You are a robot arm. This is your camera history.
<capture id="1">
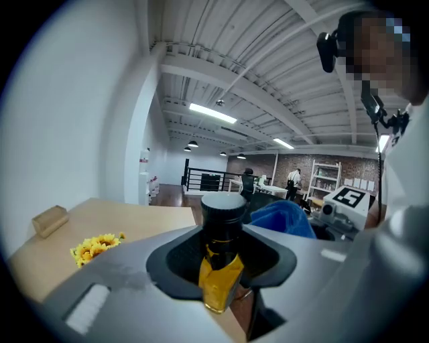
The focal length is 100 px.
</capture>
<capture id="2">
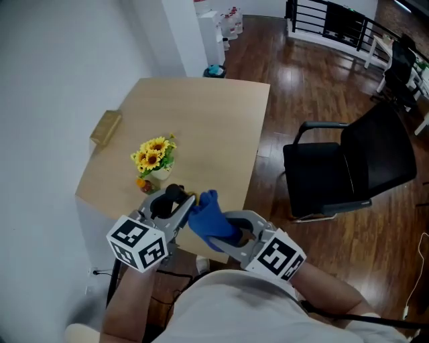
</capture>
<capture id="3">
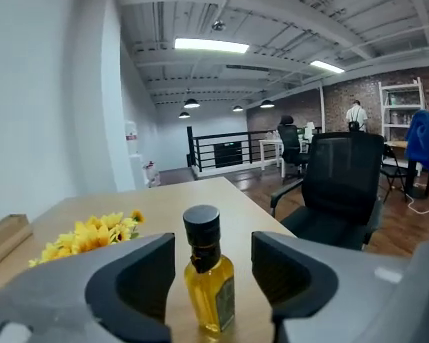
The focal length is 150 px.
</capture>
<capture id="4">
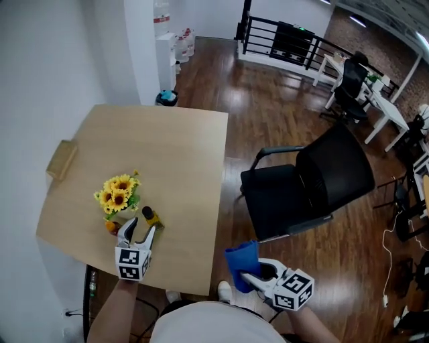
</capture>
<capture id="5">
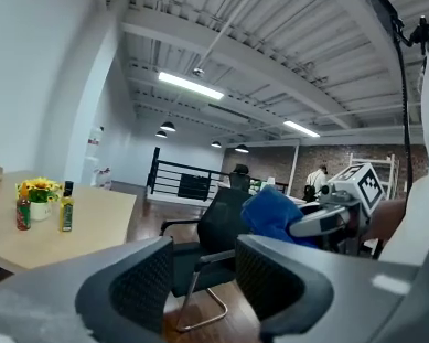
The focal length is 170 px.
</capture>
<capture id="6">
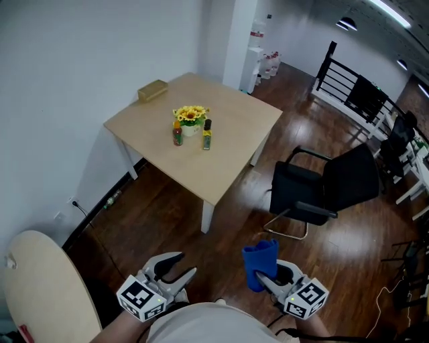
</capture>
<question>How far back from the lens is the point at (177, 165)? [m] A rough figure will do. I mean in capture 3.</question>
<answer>about 5.1 m</answer>
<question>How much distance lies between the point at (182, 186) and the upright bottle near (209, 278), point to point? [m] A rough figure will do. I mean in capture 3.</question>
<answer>about 0.7 m</answer>
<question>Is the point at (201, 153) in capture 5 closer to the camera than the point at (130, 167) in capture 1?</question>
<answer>no</answer>
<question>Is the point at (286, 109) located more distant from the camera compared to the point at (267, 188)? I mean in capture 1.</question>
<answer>no</answer>
